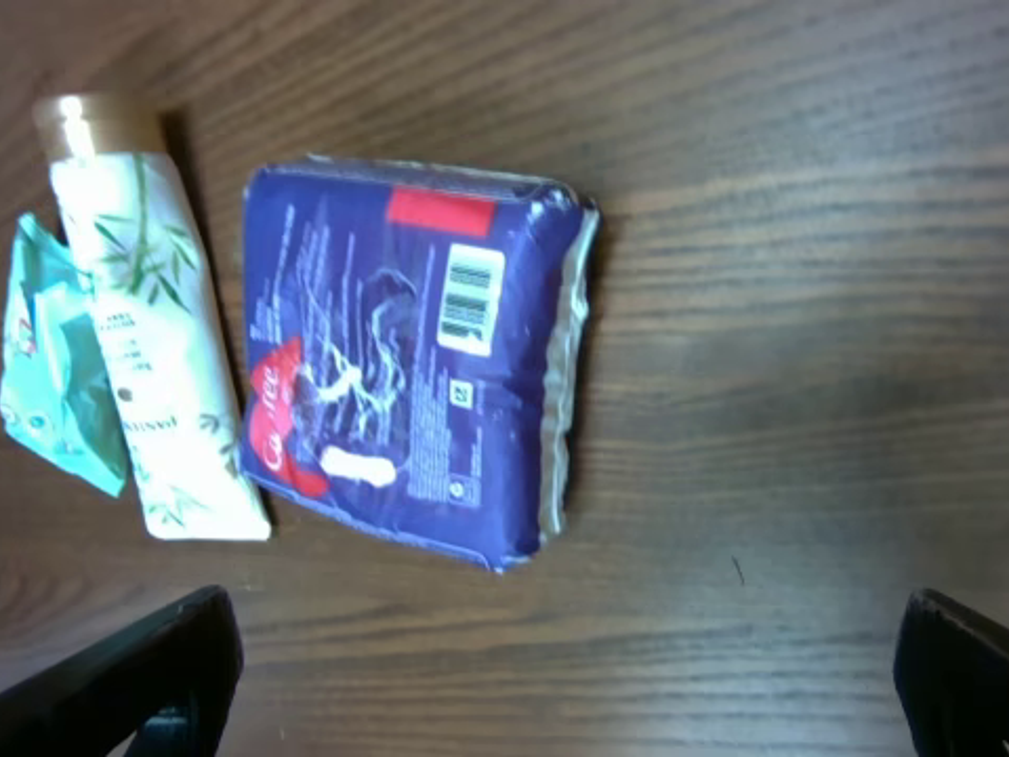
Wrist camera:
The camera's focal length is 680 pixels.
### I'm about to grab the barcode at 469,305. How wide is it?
1.9 cm

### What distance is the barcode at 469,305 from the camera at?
21.8 cm

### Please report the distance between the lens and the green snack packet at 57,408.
33.9 cm

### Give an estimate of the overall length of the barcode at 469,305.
3.3 cm

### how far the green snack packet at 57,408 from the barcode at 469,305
25.7 cm

